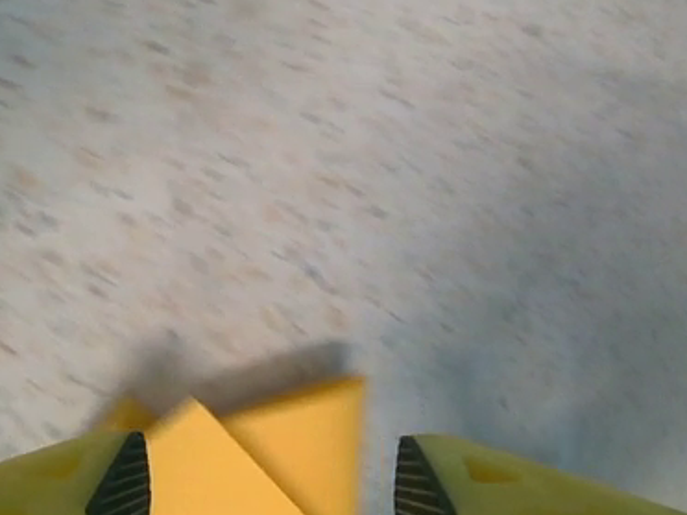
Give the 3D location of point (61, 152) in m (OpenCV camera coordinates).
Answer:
(-0.054, -0.020, 0.132)

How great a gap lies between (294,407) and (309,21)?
93mm

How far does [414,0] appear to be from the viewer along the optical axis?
0.198 metres

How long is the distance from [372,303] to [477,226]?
0.052 meters

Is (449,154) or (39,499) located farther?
(449,154)

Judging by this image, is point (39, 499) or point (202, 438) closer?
point (39, 499)

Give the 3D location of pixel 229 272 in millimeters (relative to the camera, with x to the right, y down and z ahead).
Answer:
(-27, 3, 167)

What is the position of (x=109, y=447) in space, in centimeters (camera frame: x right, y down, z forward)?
(-2.7, 2.2, 8.1)

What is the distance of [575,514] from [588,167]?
0.231 m

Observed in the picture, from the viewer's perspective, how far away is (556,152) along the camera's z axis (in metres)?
0.266

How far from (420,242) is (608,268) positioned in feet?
0.423

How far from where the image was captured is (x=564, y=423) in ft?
1.001

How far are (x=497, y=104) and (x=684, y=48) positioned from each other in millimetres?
149

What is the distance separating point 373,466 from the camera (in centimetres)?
21.9

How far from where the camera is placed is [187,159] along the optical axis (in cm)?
15.3

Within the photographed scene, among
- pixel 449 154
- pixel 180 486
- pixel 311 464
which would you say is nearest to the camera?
pixel 180 486

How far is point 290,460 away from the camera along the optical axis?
0.179 m

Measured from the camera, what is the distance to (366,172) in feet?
0.640

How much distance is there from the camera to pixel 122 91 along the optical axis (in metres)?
0.139

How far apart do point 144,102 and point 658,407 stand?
321 millimetres

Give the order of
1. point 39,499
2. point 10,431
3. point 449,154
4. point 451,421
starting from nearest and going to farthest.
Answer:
point 39,499 → point 10,431 → point 449,154 → point 451,421

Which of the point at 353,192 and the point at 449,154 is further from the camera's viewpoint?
the point at 449,154

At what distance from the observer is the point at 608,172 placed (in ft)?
0.980
